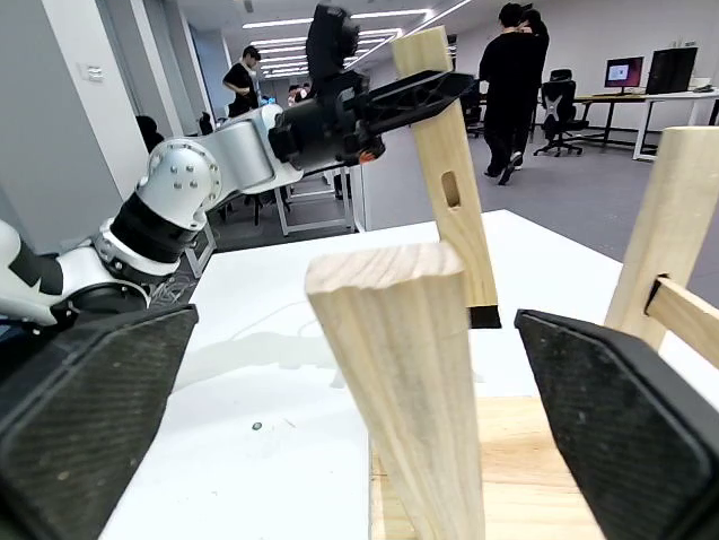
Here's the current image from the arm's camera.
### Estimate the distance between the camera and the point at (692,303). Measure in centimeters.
19 cm

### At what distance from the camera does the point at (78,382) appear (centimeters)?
6 cm

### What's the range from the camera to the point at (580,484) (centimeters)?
8 cm

